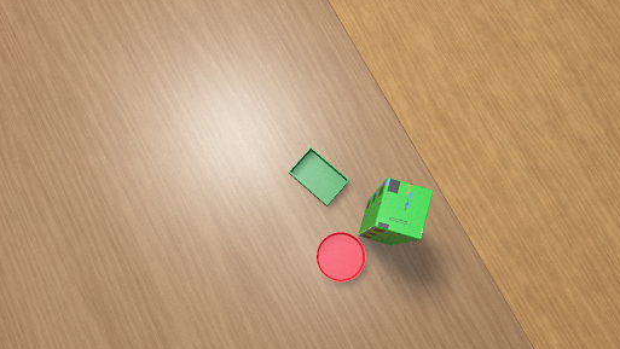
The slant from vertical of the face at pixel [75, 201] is 90°.
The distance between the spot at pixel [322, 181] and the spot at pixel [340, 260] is 4 in.
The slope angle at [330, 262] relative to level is 0°.
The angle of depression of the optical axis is 80°.
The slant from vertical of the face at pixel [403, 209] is 90°.
